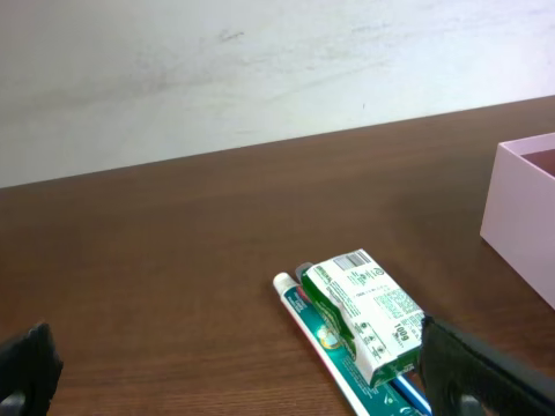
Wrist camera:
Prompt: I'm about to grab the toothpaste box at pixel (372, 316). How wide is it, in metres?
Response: 0.05

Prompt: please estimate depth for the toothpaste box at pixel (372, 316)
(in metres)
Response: 0.24

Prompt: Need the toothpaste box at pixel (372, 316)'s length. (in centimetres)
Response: 9

